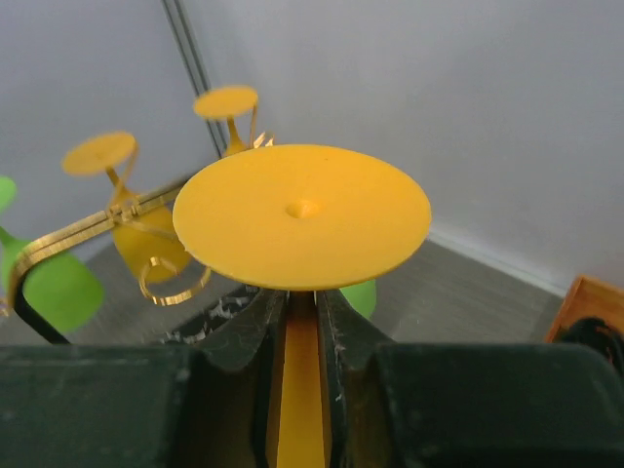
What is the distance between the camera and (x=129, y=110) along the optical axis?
28.82 inches

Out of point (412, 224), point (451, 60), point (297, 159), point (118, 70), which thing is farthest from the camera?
point (118, 70)

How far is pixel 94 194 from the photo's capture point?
74.5 cm

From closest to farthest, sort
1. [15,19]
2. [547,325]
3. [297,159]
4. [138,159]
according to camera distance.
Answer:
[297,159], [547,325], [15,19], [138,159]

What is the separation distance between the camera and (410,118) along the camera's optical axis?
540mm

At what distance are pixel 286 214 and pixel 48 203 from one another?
29.14 inches

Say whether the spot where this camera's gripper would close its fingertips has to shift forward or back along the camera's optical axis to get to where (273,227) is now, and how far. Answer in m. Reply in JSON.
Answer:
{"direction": "back", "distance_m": 0.043}

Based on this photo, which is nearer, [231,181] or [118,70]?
[231,181]

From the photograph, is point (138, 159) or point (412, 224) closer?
point (412, 224)

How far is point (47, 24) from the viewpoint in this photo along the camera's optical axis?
1.918 ft

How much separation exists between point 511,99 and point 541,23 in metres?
0.081

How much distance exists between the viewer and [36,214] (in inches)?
26.80

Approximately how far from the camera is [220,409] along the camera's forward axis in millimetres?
50

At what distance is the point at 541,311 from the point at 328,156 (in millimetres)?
505

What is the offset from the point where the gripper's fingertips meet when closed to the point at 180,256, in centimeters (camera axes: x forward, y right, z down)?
(34.1, -15.9, 0.6)

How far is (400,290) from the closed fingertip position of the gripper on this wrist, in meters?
0.449

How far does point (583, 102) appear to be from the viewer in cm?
39.1

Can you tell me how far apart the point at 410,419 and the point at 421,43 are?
0.518 meters

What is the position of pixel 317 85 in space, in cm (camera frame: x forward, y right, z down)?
(61.6, 1.7, -24.7)

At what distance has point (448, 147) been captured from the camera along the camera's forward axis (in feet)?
1.742

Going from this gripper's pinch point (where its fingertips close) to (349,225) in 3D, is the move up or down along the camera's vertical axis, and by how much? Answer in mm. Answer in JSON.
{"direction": "up", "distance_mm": 21}

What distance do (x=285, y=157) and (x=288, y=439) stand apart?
0.095 metres

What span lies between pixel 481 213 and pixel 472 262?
0.259 feet

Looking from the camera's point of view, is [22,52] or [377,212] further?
[22,52]

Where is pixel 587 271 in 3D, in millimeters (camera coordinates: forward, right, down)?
(506, 375, 44)

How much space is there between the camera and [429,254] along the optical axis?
0.609 meters

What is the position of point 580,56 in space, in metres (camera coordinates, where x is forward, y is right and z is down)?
(0.369, 0.266, -0.177)
